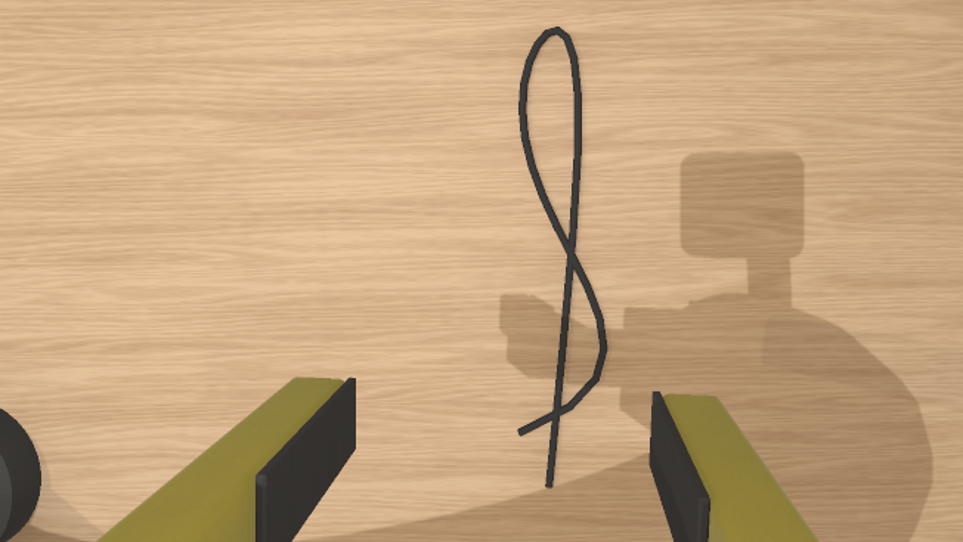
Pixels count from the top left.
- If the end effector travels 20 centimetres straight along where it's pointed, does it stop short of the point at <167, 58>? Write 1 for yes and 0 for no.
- 0
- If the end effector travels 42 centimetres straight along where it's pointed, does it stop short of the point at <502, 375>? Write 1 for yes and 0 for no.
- 0
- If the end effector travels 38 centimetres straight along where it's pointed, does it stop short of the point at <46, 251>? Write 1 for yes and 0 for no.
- 0
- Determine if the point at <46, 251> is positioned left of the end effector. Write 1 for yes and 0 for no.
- 1
